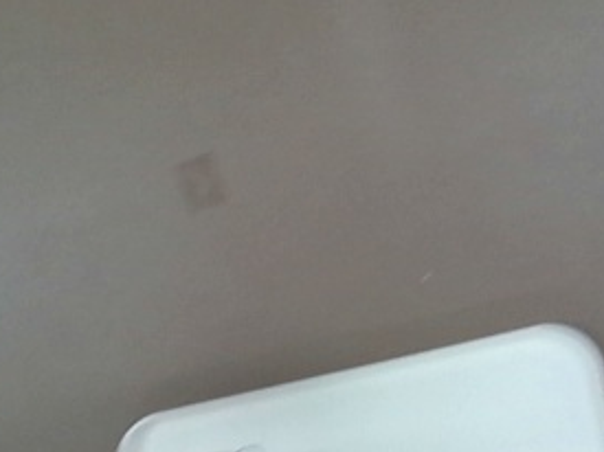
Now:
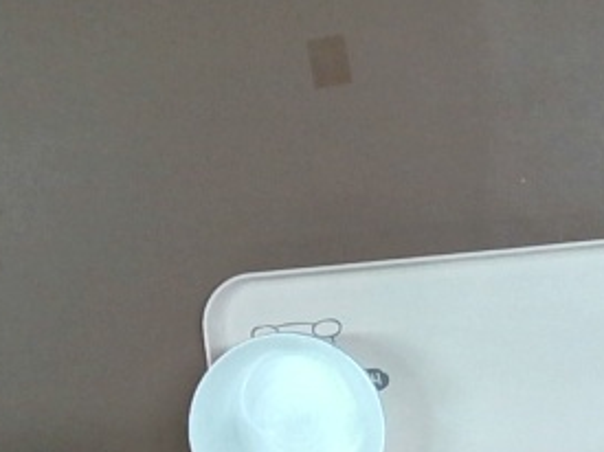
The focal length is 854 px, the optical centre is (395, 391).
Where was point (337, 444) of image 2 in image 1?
out of view
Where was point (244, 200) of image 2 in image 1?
[141, 337]
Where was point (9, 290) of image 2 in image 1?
out of view
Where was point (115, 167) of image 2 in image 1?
[8, 322]
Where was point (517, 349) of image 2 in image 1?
out of view
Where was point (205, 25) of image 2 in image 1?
[71, 163]
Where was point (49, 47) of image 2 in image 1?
out of view
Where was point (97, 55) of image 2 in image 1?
out of view
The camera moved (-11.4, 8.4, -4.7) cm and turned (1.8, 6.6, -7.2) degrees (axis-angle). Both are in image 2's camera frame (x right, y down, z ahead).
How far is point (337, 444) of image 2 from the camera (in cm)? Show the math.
In image 1: out of view, so can't triangulate
Depth by eye ≈ 55.7 cm
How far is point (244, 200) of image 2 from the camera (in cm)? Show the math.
In image 1: (141, 337)
Lens distortion: small
Without the rotation = (141, 337) rotated by (-1.8, -6.6, 7.2) degrees = (38, 323)
Parallax in x = 38 - 244 = -206 px
Pixels from centre = 38 - 395 = -357 px
Depth = (focal length · move right - pixels from centre · move ahead) / parallax = (854 · (-11.4) - (-357) · (-4.7)) / (-206) = (-9735.6 - 1677.9) / (-206) = -11413.5 / (-206) = 55.4 cm
